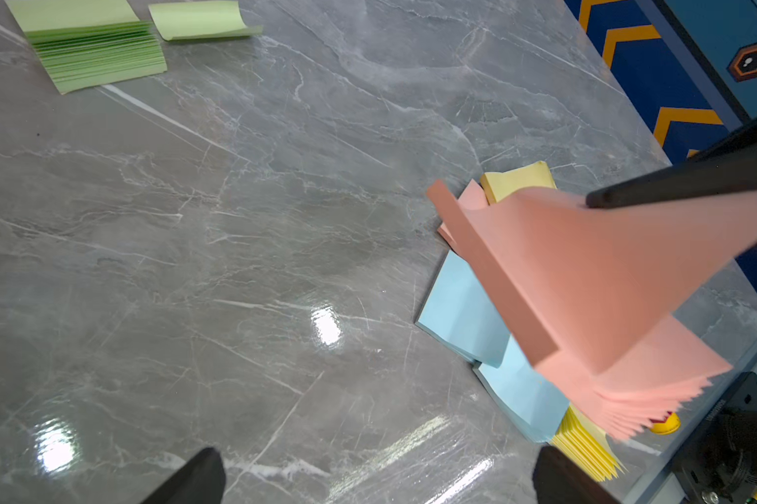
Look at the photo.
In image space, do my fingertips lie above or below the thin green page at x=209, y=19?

The fingertips appear below the thin green page at x=209, y=19 in the picture.

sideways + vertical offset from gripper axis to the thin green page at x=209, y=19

The alignment correction needed for the thin green page at x=209, y=19 in the gripper's own frame is 15.3 centimetres to the left and 14.8 centimetres up.

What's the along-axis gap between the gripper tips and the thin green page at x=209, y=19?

30.1 centimetres ahead.

